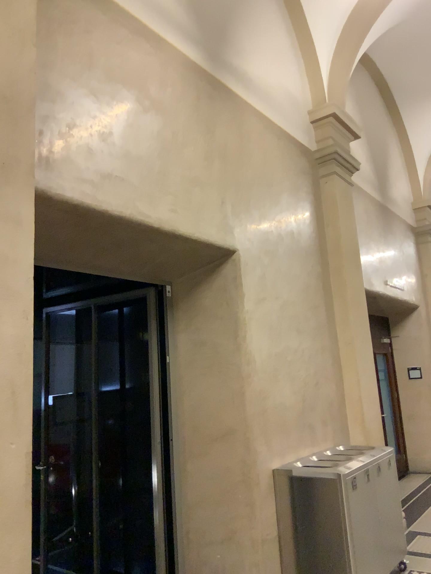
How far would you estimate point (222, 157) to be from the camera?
394cm

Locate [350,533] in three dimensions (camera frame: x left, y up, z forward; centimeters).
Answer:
(-96, -179, 337)

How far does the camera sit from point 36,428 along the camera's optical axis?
443 centimetres

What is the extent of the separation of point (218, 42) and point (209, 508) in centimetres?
389

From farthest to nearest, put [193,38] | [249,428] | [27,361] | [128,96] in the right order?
[193,38] > [249,428] > [128,96] > [27,361]

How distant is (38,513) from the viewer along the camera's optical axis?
13.6 feet

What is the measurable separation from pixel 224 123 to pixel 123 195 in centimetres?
154

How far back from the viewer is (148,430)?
3.82 metres

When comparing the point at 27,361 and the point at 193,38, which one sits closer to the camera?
the point at 27,361

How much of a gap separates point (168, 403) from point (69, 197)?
1945mm

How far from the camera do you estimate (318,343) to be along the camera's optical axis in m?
4.84

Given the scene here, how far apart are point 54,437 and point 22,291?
113 inches

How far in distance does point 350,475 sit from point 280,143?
10.5 feet

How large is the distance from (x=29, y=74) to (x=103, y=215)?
2.74 ft

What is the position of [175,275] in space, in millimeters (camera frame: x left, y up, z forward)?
(323, 41, 3900)

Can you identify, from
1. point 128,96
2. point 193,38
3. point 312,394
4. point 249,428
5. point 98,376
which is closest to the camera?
point 128,96

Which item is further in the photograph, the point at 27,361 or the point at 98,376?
the point at 98,376

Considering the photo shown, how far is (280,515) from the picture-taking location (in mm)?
3494

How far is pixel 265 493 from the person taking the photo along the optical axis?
137 inches

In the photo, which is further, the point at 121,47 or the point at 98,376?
the point at 98,376

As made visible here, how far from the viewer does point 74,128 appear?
2.69 meters

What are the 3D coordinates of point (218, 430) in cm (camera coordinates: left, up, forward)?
(-2, -116, 368)

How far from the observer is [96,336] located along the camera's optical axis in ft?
14.0
